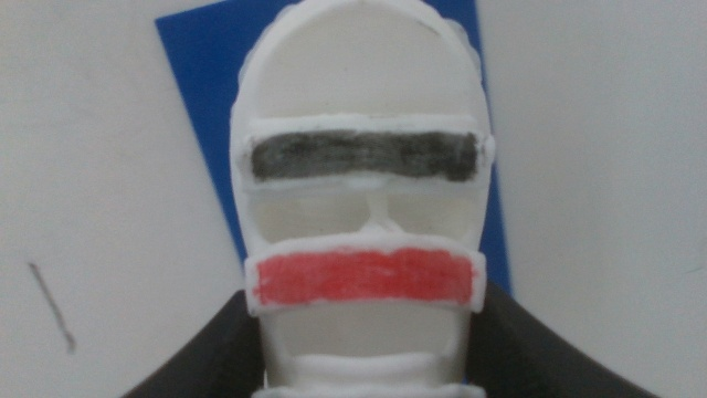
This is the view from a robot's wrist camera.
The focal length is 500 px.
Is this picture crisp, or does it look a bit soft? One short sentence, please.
The picture looks soft and slightly blurry.
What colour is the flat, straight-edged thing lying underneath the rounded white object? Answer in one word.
Blue
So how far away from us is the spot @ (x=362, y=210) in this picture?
9.1 cm
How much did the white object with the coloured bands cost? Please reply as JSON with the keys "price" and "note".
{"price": null, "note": "The photo can't show what it cost."}
